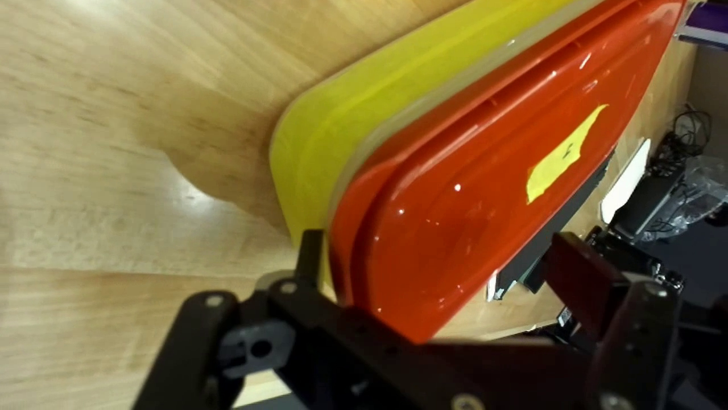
From the camera, how far is the spot at (485, 384)?
I'd say 8.4 cm.
Can you tell how far the spot at (168, 369) is from the camera?
8.5 cm.
Depth estimate for the spot at (688, 27), please.
Estimated at 50.5 cm.
What is the depth value of the spot at (511, 32)?
Approximately 16.9 cm.
I need the actual distance from the spot at (485, 384) to the spot at (168, 369), not the on-screen one.
6.4 cm or so.
How far is the spot at (465, 291) from me, looking through this camera?
Looks like 19.8 cm.
Please compute the straight-line distance between the spot at (688, 27) and the spot at (511, 32).
It comes to 49.4 cm.
Checking: how far is the spot at (502, 361) from the spot at (115, 68)?
About 13.8 cm.
